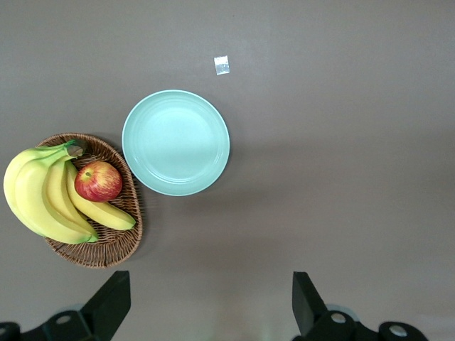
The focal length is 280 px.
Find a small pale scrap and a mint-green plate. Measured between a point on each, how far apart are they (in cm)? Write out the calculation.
Small pale scrap: pixel (222, 64), depth ≈ 49.4 cm
Mint-green plate: pixel (175, 142), depth ≈ 52.7 cm
Offset across the image ≈ 16.3 cm
Depth offset = 52.7 − 49.4 = 3.3 cm
Straight-line distance = √(offset across the image² + depth offset²) = √(16.3² + 3.3²) = 16.6 cm
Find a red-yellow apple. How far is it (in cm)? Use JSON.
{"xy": [98, 181], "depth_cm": 48.2}
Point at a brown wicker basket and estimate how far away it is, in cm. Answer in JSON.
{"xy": [107, 249], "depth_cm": 57.8}
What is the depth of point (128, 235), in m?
0.569
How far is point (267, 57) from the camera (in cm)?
49.0
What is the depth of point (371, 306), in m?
0.639
